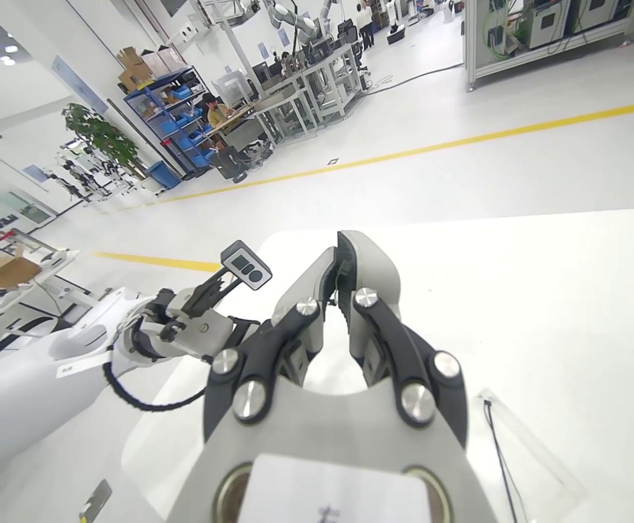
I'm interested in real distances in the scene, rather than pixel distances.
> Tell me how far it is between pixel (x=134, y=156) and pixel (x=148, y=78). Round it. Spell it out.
one hundred fifty-one centimetres
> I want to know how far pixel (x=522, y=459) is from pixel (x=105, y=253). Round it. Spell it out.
five hundred centimetres
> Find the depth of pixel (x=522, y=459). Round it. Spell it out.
twenty-three centimetres
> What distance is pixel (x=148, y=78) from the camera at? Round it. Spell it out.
three hundred seventy-six centimetres
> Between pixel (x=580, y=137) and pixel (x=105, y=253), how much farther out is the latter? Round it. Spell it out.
two hundred four centimetres
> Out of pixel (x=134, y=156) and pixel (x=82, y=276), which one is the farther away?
pixel (x=134, y=156)
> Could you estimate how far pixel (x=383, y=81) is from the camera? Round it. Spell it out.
four hundred centimetres
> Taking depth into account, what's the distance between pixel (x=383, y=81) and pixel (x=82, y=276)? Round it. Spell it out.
five hundred sixty-nine centimetres
